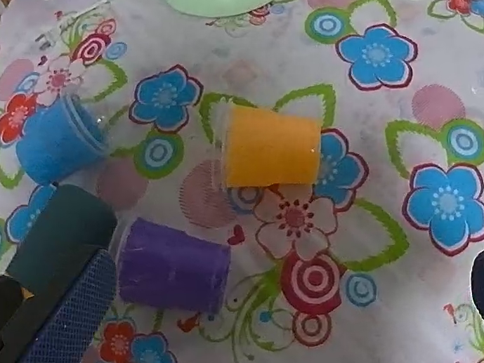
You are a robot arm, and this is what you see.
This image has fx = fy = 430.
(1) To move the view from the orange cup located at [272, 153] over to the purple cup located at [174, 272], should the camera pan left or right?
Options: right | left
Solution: left
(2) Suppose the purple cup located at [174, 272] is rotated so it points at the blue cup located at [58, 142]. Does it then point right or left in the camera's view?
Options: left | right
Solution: left
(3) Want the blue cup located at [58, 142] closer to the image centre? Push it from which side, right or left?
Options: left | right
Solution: left
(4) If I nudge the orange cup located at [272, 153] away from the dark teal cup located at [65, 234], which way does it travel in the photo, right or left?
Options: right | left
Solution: right
